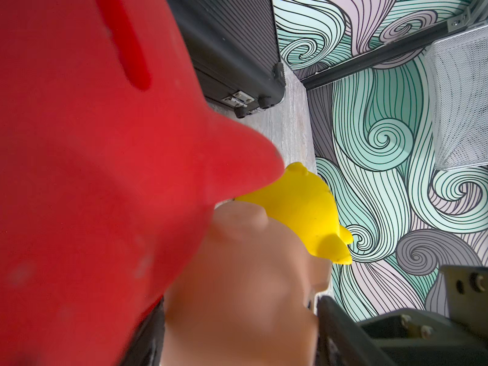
[request] In the gripper frame, how far must I translate up or down so I'm aligned with the black case located at column 228, row 31 (inches)? Number only. Count up as positive.
[reply] 4.6
